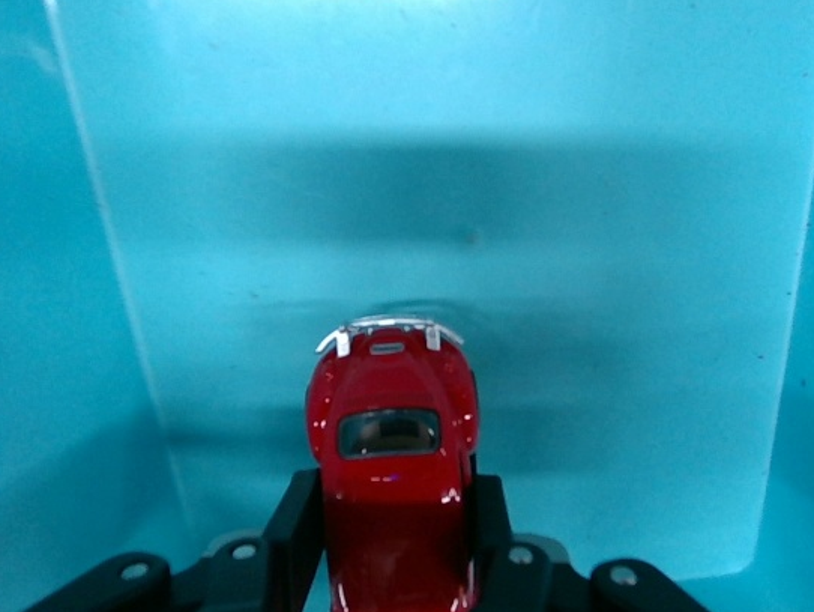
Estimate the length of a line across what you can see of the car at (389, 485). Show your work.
Physical size ≈ 3.5 cm
Endpoints: (322, 485), (469, 485)
Size in pixels = 469 - 322 = 147 px
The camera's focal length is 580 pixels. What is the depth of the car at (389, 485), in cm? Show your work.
Depth = focal length × physical size / size in pixels = 580 × 3.5 / 147 = 13.8 cm
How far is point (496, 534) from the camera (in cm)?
12.5
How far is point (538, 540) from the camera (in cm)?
12.9
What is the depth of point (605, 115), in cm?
17.4
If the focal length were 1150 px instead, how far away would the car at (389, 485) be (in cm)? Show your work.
Depth = focal length × physical size / size in pixels = 1150 × 3.5 / 147 = 27.4 cm
